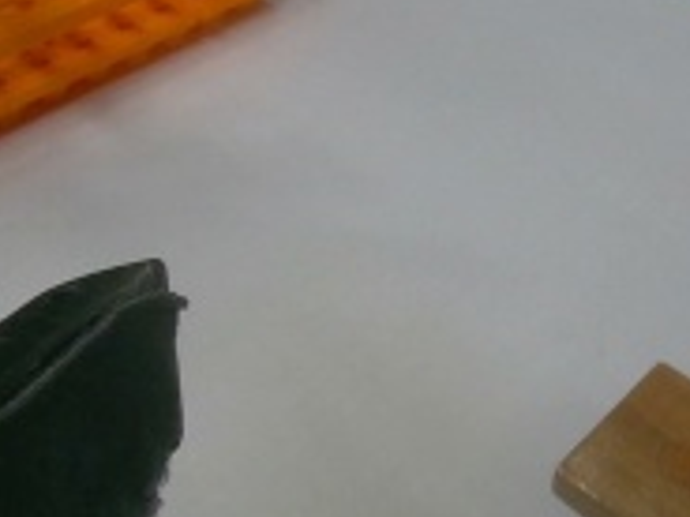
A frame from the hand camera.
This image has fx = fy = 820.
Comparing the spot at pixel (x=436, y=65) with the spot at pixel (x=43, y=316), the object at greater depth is the spot at pixel (x=436, y=65).
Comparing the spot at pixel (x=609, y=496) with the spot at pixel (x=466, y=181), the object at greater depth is the spot at pixel (x=466, y=181).
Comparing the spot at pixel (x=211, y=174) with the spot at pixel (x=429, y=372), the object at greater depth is the spot at pixel (x=211, y=174).
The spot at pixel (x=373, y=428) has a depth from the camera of 25.9 centimeters.
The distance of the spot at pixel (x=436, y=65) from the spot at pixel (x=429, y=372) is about 18.8 centimeters.
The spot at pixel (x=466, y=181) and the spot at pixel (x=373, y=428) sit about 12.3 centimeters from each other.
